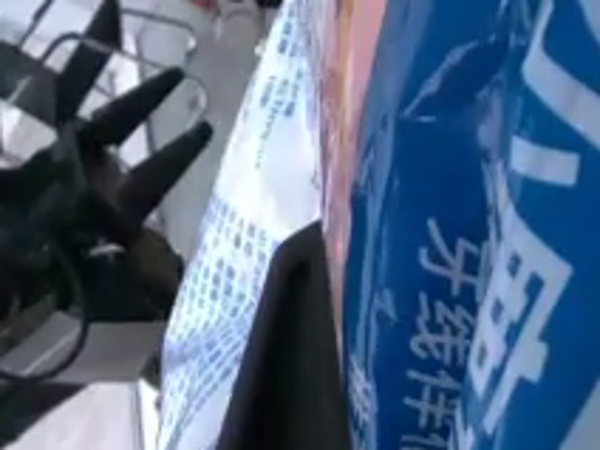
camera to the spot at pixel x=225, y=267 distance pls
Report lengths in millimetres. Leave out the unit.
142
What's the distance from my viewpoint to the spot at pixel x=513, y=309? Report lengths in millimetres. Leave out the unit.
61
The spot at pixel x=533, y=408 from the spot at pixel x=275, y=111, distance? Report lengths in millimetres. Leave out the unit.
93
